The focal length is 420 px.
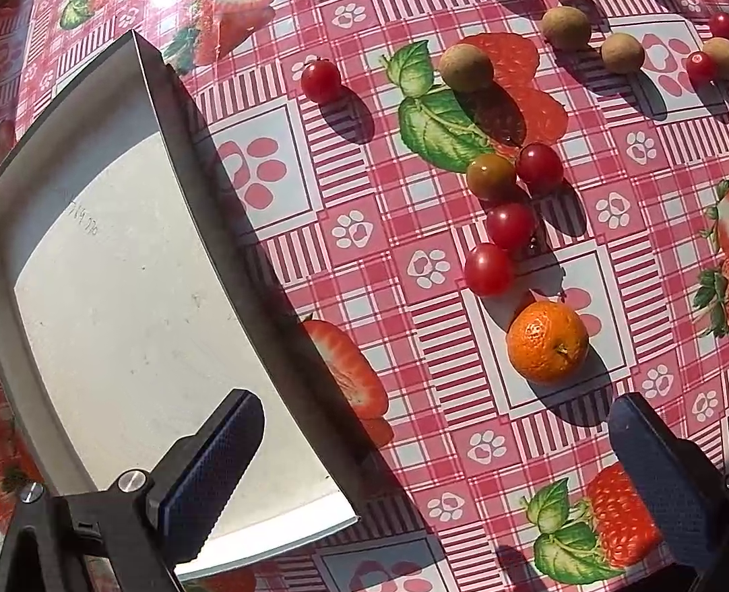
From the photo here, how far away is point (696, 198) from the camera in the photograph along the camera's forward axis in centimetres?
16.8

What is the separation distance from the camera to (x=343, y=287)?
201 millimetres

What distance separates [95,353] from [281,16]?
234 millimetres

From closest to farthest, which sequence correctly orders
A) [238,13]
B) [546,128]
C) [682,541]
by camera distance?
[682,541], [546,128], [238,13]

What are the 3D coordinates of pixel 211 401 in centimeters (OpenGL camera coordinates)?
(-8.4, -5.7, -21.1)

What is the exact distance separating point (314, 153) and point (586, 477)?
0.22 metres

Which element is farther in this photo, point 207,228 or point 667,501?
point 207,228

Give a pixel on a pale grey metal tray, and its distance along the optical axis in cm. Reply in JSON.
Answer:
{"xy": [114, 299], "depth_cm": 21.9}

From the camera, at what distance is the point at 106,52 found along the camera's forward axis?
183 millimetres

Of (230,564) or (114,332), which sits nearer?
(230,564)

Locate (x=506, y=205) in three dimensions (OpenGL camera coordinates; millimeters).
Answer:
(62, 40, -172)

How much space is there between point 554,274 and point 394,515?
0.494 feet

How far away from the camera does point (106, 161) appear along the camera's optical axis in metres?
0.22

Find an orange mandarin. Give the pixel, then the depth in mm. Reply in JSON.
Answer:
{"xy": [546, 341], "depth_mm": 157}

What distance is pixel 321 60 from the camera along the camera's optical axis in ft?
0.60

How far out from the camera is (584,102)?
17.6 centimetres

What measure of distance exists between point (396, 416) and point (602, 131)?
180 millimetres

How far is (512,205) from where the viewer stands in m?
0.17

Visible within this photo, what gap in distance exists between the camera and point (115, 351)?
0.22m
